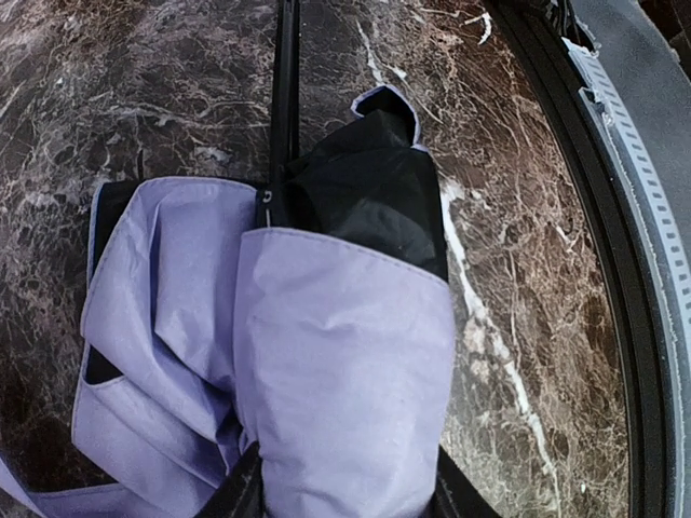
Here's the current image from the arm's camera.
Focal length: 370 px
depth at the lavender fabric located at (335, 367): 70 mm
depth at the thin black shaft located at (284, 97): 156 mm
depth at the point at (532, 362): 144 mm
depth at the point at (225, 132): 146 mm
